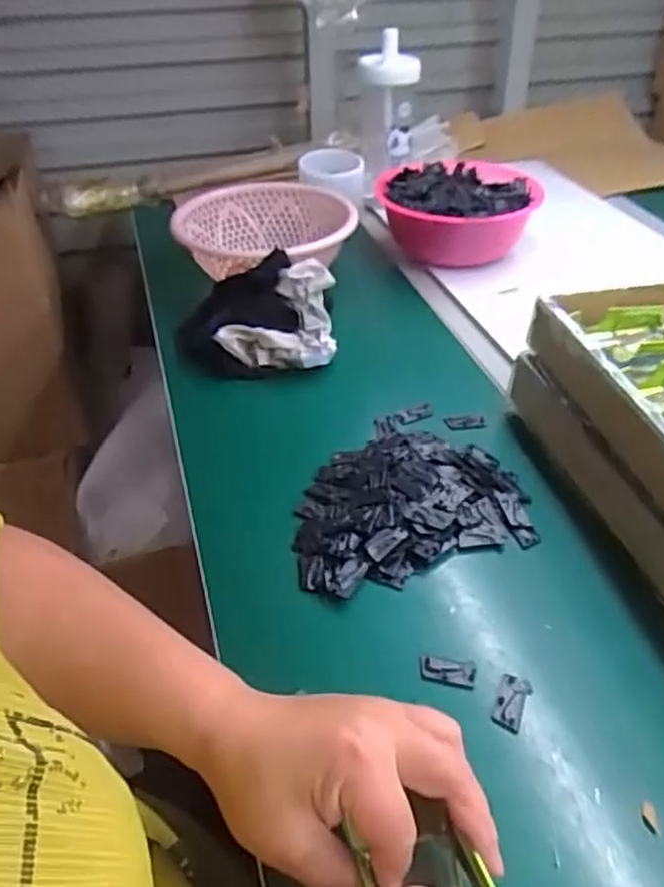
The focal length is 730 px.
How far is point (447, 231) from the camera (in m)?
0.86
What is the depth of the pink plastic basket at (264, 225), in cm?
86.9
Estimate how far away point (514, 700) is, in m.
0.44
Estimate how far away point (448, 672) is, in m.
0.46
